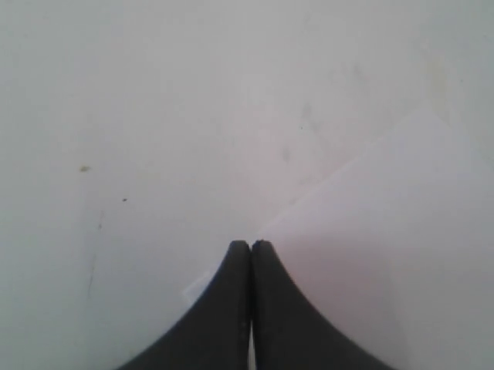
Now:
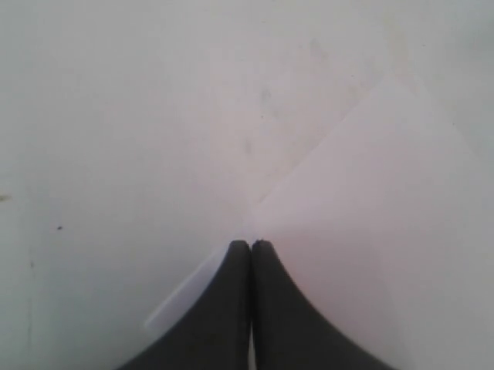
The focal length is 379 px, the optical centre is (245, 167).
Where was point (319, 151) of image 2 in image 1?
[350, 167]
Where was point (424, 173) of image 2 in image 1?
[448, 201]
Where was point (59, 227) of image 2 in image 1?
[124, 199]
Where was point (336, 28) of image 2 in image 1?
[378, 57]
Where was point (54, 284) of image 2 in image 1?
[115, 244]
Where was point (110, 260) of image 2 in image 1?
[161, 233]
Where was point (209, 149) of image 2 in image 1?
[252, 151]
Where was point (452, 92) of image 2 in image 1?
[485, 130]
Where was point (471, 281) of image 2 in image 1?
[484, 311]
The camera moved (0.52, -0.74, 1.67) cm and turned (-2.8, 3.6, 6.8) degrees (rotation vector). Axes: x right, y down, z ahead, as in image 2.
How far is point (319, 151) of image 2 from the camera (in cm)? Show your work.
Match in image 1: (350, 167)
Lens distortion: small
With the camera's turn undone = (350, 167) rotated by (2.8, -3.6, -6.8) degrees = (323, 138)
Disparity in y = 138 − 151 = -13 px
Pixels from centre = 138 − 167 = -29 px
Depth = (focal length × move down − pixels from centre × move ahead) ÷ disparity = (379 × (-0.74) − (-29) × 1.67) ÷ (-13) = (-280.46 − (-48.43)) ÷ (-13) = -232.03 ÷ (-13) = 17.8 cm
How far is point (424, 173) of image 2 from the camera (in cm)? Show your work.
Match in image 1: (448, 201)
Lens distortion: small
With the camera's turn undone = (448, 201) rotated by (2.8, -3.6, -6.8) degrees = (419, 160)
Disparity in y = 160 − 173 = -13 px
Pixels from centre = 160 − 167 = -7 px
Depth = (focal length × move down − pixels from centre × move ahead) ÷ disparity = (379 × (-0.74) − (-7) × 1.67) ÷ (-13) = (-280.46 − (-11.69)) ÷ (-13) = -268.77 ÷ (-13) = 20.7 cm
